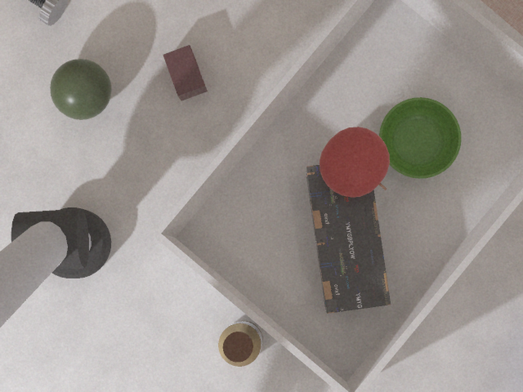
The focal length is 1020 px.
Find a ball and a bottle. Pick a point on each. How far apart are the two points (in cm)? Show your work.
Ball: pixel (80, 89), depth ~ 108.2 cm
Bottle: pixel (240, 343), depth ~ 102.0 cm
Difference in the image plane ~ 31.2 cm
Depth difference = 108.2 - 102.0 = 6.2 cm
Straight-line distance = sqrt(difference in the image plane**2 + depth difference**2) = sqrt(31.2**2 + 6.2**2) = 31.8 cm
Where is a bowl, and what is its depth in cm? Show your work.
Location: (421, 137)
Opposite edges: (408, 99), (434, 175)
Apparent size = sqrt((434 - 408)**2 + (175 - 99)**2) = 80 px
Real size ~ 8.8 cm
Depth = focal length * real size / apparent size = 1020 * 8.8 / 80 = 112.2 cm
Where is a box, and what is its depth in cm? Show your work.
Location: (347, 247)
Opposite edges: (315, 240), (379, 231)
Apparent size = sqrt((379 - 315)**2 + (240 - 231)**2) = 65 px
Real size ~ 6.7 cm
Depth = focal length * real size / apparent size = 1020 * 6.7 / 65 = 105.1 cm
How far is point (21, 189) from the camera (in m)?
1.142
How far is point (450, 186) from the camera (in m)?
1.122
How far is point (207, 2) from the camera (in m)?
1.151
